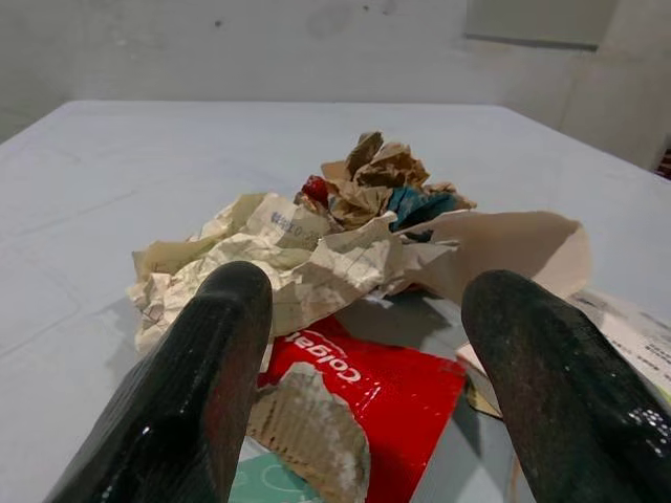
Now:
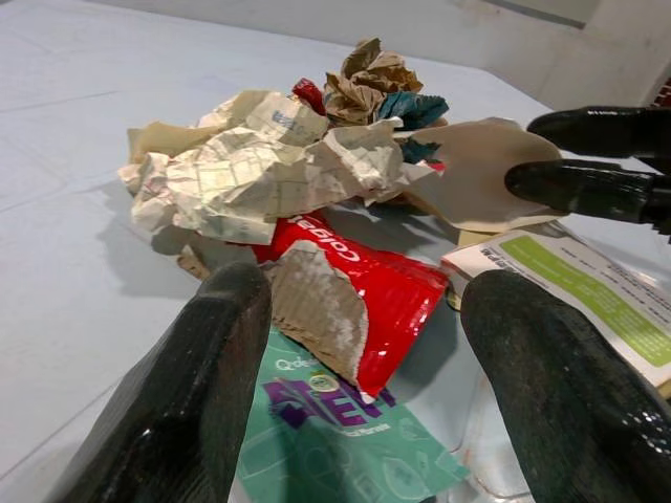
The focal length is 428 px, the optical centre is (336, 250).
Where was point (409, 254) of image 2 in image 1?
[424, 344]
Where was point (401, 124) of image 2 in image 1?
[395, 218]
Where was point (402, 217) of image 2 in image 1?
[417, 299]
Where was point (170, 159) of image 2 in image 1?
[172, 278]
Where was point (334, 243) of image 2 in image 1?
[334, 361]
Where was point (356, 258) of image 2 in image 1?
[357, 376]
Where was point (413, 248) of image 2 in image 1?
[429, 336]
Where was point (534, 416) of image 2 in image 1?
on the gripper
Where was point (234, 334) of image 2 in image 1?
on the gripper
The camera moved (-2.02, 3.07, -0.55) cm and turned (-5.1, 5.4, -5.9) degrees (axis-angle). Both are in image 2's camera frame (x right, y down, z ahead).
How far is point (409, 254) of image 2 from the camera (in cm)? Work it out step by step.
In image 1: (424, 344)
Lens distortion: small
Without the rotation = (424, 344) rotated by (5.1, -5.4, 5.9) degrees = (374, 310)
Parallax in y = 310 - 254 = 56 px
Pixels from centre = 310 - 250 = 60 px
Depth = (focal length × move down - pixels from centre × move ahead) / parallax = (428 × 3.07 - 60 × (-0.55)) / 56 = (1313.96 - (-33)) / 56 = 1346.96 / 56 = 24.1 cm
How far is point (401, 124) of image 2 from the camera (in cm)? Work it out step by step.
In image 1: (395, 218)
Lens distortion: small
Without the rotation = (395, 218) rotated by (5.1, -5.4, 5.9) degrees = (360, 184)
Parallax in y = 184 - 124 = 60 px
Pixels from centre = 184 - 250 = -66 px
Depth = (focal length × move down - pixels from centre × move ahead) / parallax = (428 × 3.07 - (-66) × (-0.55)) / 60 = (1313.96 - 36.3) / 60 = 1277.66 / 60 = 21.3 cm
